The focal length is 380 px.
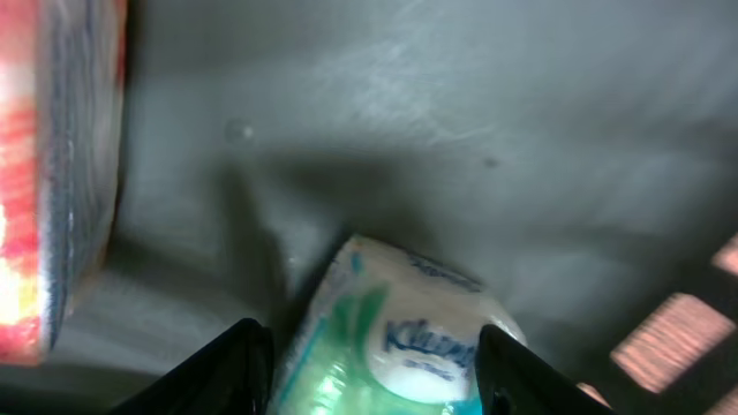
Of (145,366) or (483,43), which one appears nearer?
(483,43)

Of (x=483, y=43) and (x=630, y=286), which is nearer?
(x=483, y=43)

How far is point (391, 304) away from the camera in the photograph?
8.7 cm

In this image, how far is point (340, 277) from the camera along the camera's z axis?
0.09m

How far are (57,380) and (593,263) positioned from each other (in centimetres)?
16.3

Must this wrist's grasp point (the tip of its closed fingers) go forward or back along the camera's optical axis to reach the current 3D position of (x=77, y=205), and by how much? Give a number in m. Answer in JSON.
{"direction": "back", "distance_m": 0.022}

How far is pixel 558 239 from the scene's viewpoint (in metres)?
0.11

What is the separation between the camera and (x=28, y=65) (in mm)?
55

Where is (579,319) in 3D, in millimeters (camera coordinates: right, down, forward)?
(67, 36, 119)

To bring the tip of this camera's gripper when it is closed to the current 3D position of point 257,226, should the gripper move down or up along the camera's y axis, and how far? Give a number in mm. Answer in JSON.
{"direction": "up", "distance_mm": 29}

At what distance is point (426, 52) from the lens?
0.285 feet

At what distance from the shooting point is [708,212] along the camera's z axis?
10.4 centimetres

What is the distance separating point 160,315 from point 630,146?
0.14m

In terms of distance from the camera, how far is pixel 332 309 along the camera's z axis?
89mm

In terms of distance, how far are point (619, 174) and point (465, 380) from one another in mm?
72

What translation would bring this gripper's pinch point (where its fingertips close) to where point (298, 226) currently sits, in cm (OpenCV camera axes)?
(-1.8, -2.9, 0.4)

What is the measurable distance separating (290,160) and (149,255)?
45mm

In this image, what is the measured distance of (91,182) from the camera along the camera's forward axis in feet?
0.25

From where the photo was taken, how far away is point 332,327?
3.47 inches

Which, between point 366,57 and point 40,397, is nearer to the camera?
point 366,57

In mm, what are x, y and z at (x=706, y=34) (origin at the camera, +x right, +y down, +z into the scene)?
(84, -44, 93)

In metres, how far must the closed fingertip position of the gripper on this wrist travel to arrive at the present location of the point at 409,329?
0.02

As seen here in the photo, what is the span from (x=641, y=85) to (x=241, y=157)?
10.4 cm

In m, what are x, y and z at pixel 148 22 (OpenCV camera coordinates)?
(-0.046, -0.039, 0.077)

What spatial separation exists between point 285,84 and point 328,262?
4.8cm
